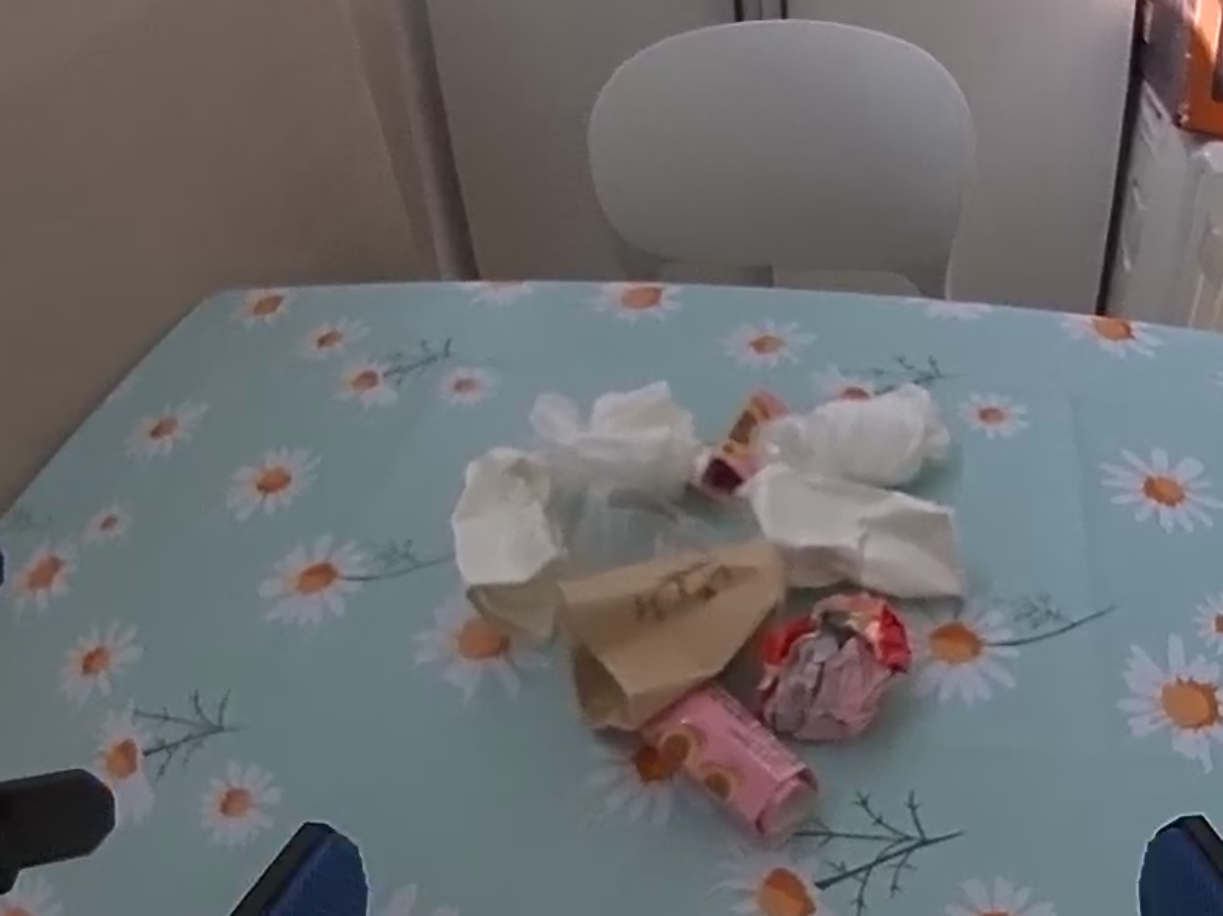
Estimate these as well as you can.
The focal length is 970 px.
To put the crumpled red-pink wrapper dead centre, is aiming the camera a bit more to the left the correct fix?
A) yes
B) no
B

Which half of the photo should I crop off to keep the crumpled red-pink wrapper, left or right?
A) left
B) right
A

